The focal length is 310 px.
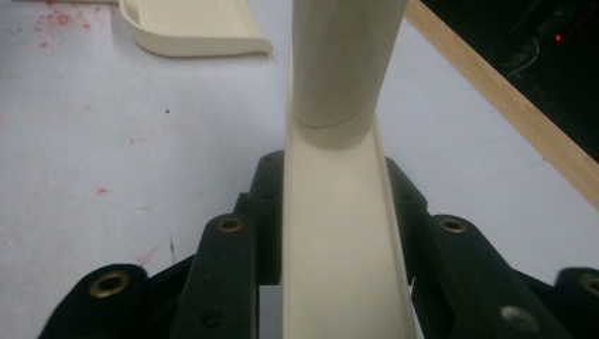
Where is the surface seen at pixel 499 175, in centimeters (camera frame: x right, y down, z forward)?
(14.8, 0.5, 22.6)

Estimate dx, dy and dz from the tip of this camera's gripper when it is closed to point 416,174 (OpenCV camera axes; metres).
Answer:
(0.070, -0.003, 0.095)

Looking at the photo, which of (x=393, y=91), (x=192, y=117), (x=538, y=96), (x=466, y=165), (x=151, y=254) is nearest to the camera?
(x=151, y=254)

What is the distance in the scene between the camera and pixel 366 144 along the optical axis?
0.092 meters

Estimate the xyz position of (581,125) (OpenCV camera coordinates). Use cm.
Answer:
(119.6, -18.8, 129.3)

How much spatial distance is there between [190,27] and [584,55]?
1684 mm

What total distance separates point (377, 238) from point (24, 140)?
18.4cm

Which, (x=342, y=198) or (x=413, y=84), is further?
(x=413, y=84)

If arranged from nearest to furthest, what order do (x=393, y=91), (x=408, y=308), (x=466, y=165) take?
(x=408, y=308)
(x=466, y=165)
(x=393, y=91)

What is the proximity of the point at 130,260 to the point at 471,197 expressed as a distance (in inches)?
8.09

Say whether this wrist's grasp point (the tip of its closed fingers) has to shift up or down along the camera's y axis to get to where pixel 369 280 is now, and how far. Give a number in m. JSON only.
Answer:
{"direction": "down", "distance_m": 0.019}

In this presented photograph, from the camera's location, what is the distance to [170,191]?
160 mm

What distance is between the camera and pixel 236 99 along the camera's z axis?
0.690ft

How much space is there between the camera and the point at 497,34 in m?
1.273

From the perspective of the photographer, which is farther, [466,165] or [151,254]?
[466,165]

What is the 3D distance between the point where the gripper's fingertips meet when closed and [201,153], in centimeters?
9.4

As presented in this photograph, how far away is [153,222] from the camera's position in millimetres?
148

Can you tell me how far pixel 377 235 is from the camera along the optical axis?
7.6 cm

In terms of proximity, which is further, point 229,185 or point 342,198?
point 229,185

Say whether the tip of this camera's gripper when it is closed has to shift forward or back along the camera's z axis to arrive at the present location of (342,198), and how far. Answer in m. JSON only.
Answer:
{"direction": "back", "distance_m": 0.030}

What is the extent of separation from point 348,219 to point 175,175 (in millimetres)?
118

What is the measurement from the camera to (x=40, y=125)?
0.165 meters

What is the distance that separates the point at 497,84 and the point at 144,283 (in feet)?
1.303

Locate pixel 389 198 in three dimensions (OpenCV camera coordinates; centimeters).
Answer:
(2.4, 0.8, 8.2)

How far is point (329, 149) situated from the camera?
91 millimetres

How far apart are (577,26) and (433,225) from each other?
182.3 centimetres

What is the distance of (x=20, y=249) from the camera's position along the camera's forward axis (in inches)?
5.07
